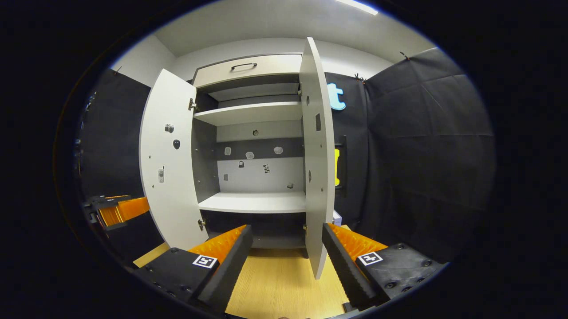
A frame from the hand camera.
> Checking: how far is point (242, 238) from my camera right now?
A. 11.7 centimeters
B. 5.6 centimeters
C. 24.4 centimeters
A
> What's nearer the camera in this picture, point (346, 223) or point (384, 212)?
A. point (384, 212)
B. point (346, 223)
A
> Work out how far point (393, 177) is from the camera's viewpoint.
A. 82.2 centimeters
B. 24.7 centimeters
C. 55.0 centimeters
D. 36.8 centimeters
A
> Does the camera see point (314, 127) at a greater distance than point (284, 101)?
A. Yes
B. No
B
> Estimate depth: point (399, 184).
A. 38.3 centimeters
B. 76.3 centimeters
C. 152.1 centimeters
B
> Between point (393, 177) and point (384, 212), how far is it?
A. 33.2 centimeters
B. 280.7 centimeters
C. 67.7 centimeters
D. 137.8 centimeters
A
> how far is point (314, 127) from point (242, 238) in real life
A. 17.2 centimeters
B. 29.7 centimeters
C. 10.0 centimeters
B
